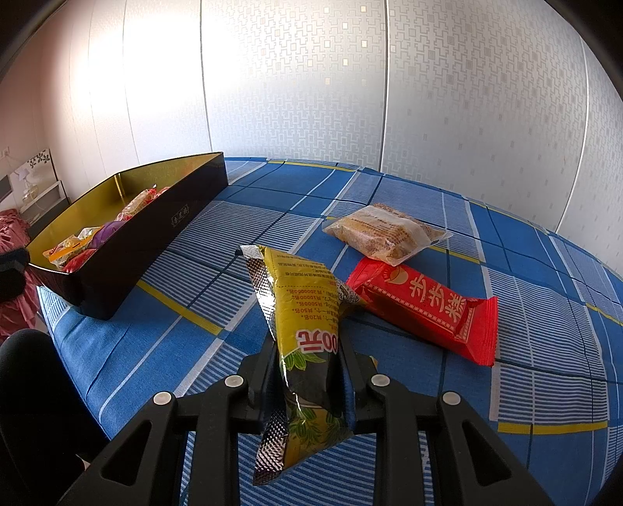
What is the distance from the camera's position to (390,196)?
284mm

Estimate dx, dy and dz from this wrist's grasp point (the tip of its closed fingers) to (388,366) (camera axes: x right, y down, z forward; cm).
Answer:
(4.5, 1.7, -0.6)

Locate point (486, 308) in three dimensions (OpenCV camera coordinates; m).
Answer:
(0.127, 0.026, 0.133)

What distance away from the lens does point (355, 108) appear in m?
0.329

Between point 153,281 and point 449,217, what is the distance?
1.069 feet

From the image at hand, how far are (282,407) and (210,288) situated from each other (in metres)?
0.117

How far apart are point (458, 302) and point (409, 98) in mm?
335

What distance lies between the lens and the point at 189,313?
0.153 metres

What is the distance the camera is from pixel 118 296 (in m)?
0.153

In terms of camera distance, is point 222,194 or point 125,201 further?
point 125,201

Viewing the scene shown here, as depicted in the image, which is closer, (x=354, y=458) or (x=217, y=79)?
(x=354, y=458)

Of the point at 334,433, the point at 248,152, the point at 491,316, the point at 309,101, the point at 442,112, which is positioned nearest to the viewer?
the point at 334,433

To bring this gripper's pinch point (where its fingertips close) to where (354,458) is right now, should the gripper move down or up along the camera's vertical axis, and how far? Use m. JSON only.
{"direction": "down", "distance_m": 0.051}

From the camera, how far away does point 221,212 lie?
264mm

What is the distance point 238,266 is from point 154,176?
313mm

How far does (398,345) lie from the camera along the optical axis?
5.22 inches

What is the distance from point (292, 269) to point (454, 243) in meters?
0.187

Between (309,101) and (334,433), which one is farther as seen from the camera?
(309,101)

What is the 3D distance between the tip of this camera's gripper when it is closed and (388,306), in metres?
0.054

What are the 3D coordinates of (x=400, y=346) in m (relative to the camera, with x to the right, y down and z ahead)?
(0.056, 0.045, 0.132)

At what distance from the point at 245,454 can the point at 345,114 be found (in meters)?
0.449

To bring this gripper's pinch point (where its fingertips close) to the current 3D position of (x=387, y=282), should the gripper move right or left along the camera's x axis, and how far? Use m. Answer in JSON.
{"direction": "right", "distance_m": 0.052}

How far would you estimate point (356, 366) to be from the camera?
3.38 inches

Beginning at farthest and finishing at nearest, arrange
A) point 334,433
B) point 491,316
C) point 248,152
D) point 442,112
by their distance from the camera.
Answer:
point 248,152 → point 442,112 → point 491,316 → point 334,433

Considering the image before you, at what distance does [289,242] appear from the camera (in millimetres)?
212

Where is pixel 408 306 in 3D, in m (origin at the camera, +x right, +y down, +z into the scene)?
(0.063, 0.022, 0.137)

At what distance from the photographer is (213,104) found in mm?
407
